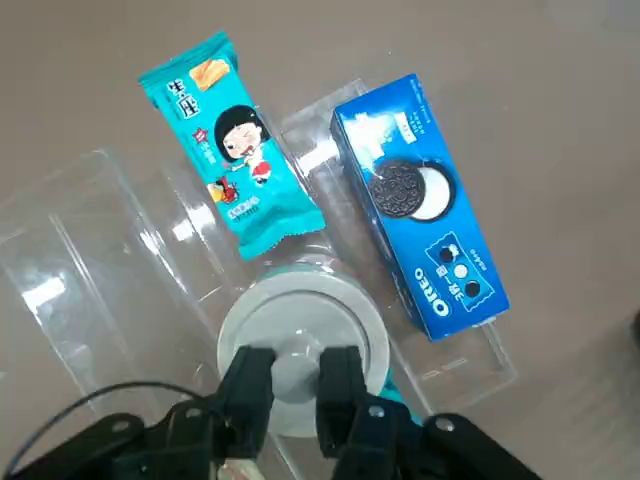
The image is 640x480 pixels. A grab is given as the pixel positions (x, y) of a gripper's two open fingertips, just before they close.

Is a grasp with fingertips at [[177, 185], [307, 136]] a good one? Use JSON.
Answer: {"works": true}

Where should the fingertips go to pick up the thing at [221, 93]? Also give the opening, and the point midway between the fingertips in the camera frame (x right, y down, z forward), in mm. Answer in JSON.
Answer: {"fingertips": [[192, 183], [290, 131]], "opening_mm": 70, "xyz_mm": [-52, -55, 244]}

